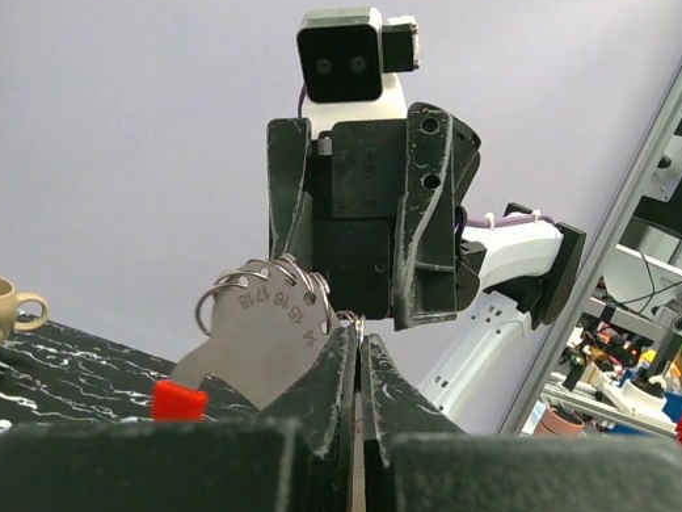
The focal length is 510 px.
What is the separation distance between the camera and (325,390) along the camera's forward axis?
0.310ft

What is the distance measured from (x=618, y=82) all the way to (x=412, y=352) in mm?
536

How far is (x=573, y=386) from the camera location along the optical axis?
1.330 meters

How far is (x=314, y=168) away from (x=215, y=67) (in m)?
0.582

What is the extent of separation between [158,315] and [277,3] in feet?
1.712

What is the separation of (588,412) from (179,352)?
41.00 inches

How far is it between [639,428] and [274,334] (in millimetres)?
1426

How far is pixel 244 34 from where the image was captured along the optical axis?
0.770m

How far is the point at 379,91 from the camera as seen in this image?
27.7 centimetres

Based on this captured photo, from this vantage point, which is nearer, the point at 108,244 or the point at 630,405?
the point at 108,244

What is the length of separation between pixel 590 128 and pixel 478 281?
52.8cm

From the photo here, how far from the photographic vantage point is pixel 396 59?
10.61 inches

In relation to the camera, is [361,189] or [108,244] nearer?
[361,189]

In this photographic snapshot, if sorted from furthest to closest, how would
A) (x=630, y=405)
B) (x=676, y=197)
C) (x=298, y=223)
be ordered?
(x=630, y=405), (x=676, y=197), (x=298, y=223)

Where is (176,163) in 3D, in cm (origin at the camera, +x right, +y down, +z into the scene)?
(-25.4, -14.2, 81.2)

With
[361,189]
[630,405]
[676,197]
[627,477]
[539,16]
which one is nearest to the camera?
[627,477]

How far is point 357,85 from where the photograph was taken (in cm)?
27.6

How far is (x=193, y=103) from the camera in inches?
31.21

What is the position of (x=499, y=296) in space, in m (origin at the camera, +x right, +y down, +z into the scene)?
(0.184, 0.047, 0.583)

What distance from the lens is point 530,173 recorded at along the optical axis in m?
0.792

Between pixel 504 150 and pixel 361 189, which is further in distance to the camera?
pixel 504 150

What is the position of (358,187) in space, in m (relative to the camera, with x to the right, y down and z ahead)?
(0.009, -0.035, 0.262)

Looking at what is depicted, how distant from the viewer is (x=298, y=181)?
0.242 meters
